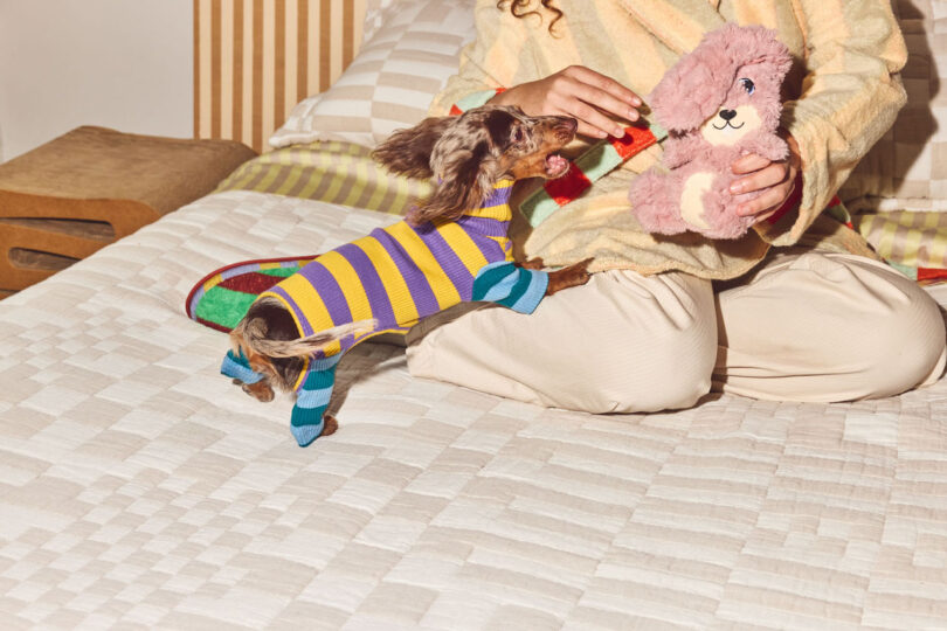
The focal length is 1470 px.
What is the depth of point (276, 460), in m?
1.532
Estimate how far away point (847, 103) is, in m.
1.635
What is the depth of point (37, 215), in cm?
228.0
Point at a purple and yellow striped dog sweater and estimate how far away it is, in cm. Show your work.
Position in the image: (399, 290)
Edge pixels: (233, 376), (509, 227)
Apparent size = √((509 - 233)² + (376 - 227)²) = 314 px
Physical size ≈ 34.3 cm
Distance from the camera = focal length × physical size / apparent size = 1470 × 34.3 / 314 = 160.6 cm
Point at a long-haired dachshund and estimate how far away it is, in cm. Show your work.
Position in the image: (407, 257)
Edge pixels: (253, 394), (572, 120)
Apparent size = √((572 - 253)² + (394 - 120)²) = 421 px
Physical size ≈ 45.7 cm
Distance from the camera = focal length × physical size / apparent size = 1470 × 45.7 / 421 = 159.6 cm
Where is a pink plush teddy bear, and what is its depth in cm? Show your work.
Position in the image: (712, 132)
Edge pixels: (672, 233), (754, 27)
Apparent size = √((754 - 672)² + (233 - 27)²) = 222 px
Physical size ≈ 22.4 cm
Distance from the camera = focal length × physical size / apparent size = 1470 × 22.4 / 222 = 148.3 cm
